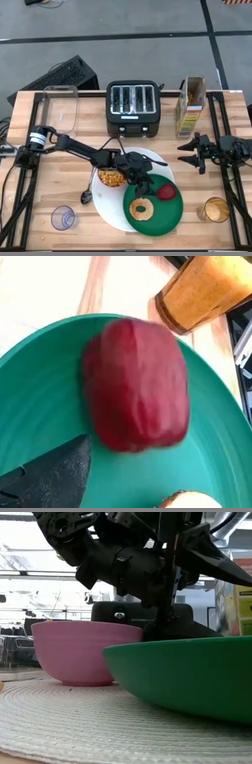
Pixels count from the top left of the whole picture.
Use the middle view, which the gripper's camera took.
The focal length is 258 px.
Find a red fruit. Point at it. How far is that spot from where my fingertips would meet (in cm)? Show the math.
Where the fingertips would meet: at (175, 446), depth ~ 11.0 cm
Red fruit: at (136, 386), depth ~ 13.3 cm
Ahead = object depth - fingertip depth = 13.3 - 11.0 = 2.3 cm
Right of the fingertips ~ -1.8 cm
Down from the fingertips ~ -2.7 cm
Total distance = sqrt(ahead**2 + right**2 + down**2) = sqrt(2.3**2 + (-1.8)**2 + (-2.7)**2) = 4.0 cm
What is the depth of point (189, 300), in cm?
28.0
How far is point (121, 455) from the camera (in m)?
0.184
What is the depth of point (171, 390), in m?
0.146
